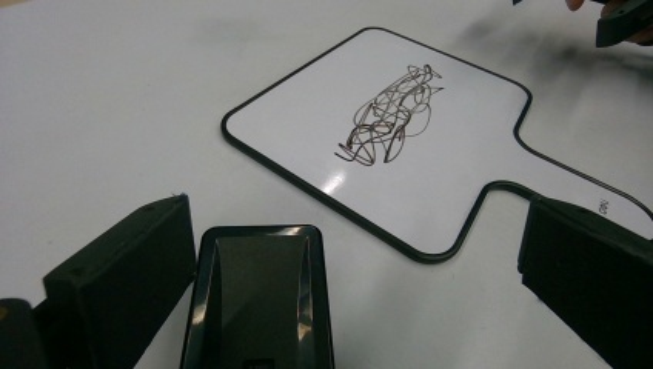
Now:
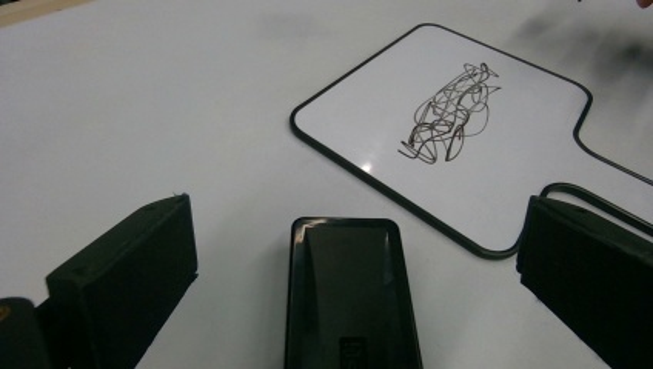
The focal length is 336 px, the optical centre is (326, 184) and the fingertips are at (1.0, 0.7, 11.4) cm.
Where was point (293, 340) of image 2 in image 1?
[187, 368]
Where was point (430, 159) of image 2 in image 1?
[368, 160]
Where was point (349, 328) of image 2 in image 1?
[256, 348]
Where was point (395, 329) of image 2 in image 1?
[307, 348]
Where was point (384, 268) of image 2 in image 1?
[300, 280]
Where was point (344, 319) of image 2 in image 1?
[250, 339]
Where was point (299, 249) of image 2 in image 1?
[206, 263]
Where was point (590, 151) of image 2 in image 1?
[529, 148]
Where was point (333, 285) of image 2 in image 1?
[241, 301]
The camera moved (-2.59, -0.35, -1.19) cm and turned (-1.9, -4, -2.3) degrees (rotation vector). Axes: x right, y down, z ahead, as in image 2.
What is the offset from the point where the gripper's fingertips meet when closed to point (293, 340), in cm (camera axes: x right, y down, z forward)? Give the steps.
In image 1: (187, 368)
Lens distortion: small
With the camera's turn undone = (187, 368) rotated by (1.9, 4, 2.3) degrees = (209, 344)
Parallax in x = 209 - 293 = -84 px
Pixels from centre = 209 - 326 = -117 px
Depth = (focal length * move right - pixels from centre * move ahead) / parallax = (336 * (-2.59) - (-117) * (-1.19)) / (-84) = (-870.24 - 139.23) / (-84) = -1009.47 / (-84) = 12.0 cm
Right of the camera = (x - centre x) * depth / focal length = (293 - 326) * 12.0 / 336 = -1.2 cm
Down from the camera = (y - centre y) * depth / focal length = (340 - 184) * 12.0 / 336 = 5.6 cm
From the fingertips = (right, down, depth) - fingertips = (-1.2, 5.6, 12.0) - (1.0, 0.7, 11.4) = (-2.2, 4.9, 0.6) cm
Would the fingertips close on that exact spot? no
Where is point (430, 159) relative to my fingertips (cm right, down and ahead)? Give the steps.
In image 1: (368, 160)
Lens distortion: small
With the camera's turn undone = (368, 160) rotated by (1.9, 4, 2.3) degrees = (393, 151)
Parallax in x = 393 - 430 = -37 px
Pixels from centre = 393 - 326 = 67 px
Depth = (focal length * move right - pixels from centre * move ahead) / parallax = (336 * (-2.59) - 67 * (-1.19)) / (-37) = (-870.24 - (-79.73)) / (-37) = -790.51 / (-37) = 21.4 cm
Right of the camera = (x - centre x) * depth / focal length = (430 - 326) * 21.4 / 336 = 6.6 cm
Down from the camera = (y - centre y) * depth / focal length = (159 - 184) * 21.4 / 336 = -1.6 cm
From the fingertips = (right, down, depth) - fingertips = (6.6, -1.6, 21.4) - (1.0, 0.7, 11.4) = (5.6, -2.3, 10.0) cm
Would the fingertips close on that exact spot? no
